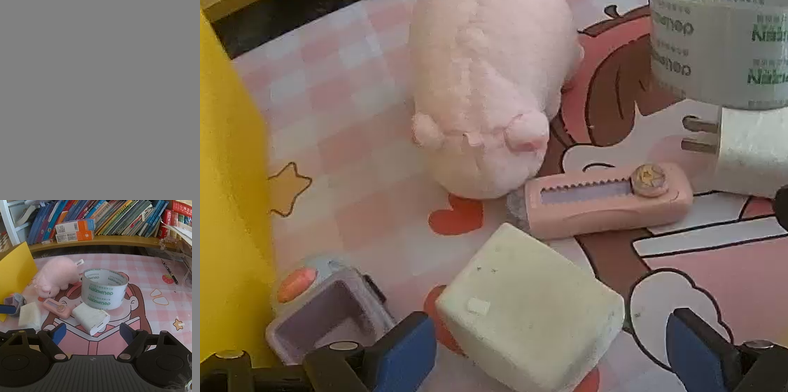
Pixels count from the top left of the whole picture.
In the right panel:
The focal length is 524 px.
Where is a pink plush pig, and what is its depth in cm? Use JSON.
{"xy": [489, 76], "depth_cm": 18.6}
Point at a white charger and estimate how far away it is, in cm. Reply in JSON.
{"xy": [769, 149], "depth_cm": 19.8}
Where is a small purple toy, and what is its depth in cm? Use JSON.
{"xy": [328, 314], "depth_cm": 15.6}
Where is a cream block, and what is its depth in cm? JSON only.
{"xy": [534, 314], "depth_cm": 16.4}
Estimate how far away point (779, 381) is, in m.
0.082
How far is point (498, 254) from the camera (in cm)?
17.7
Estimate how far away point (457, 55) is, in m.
0.187
